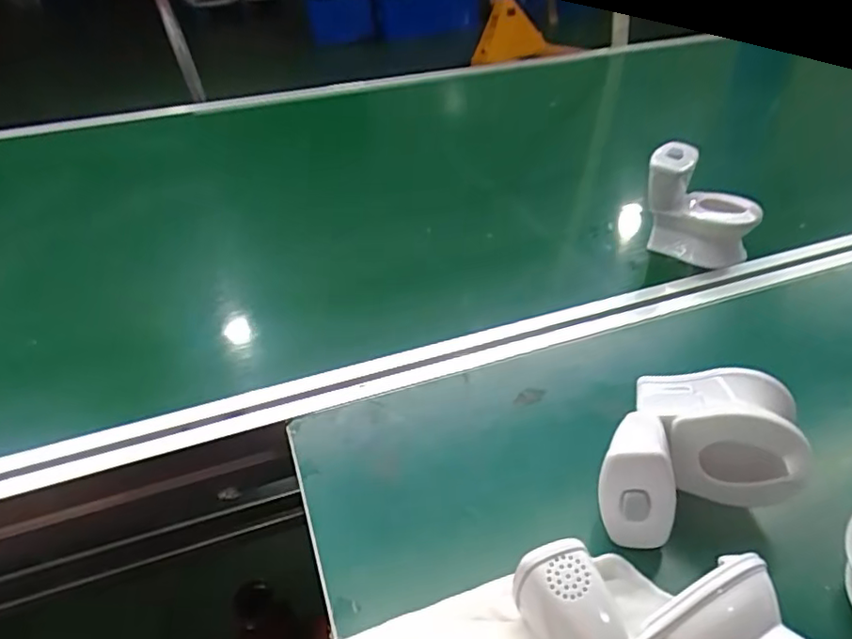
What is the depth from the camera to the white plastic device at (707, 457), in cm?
34.4
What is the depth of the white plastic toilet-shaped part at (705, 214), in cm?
58.6
